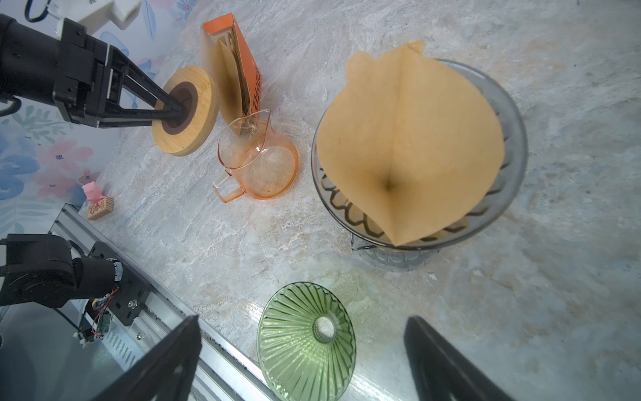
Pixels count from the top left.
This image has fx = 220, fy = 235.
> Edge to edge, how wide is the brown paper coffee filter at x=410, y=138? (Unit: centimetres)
10
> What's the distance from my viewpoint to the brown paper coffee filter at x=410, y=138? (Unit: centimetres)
16
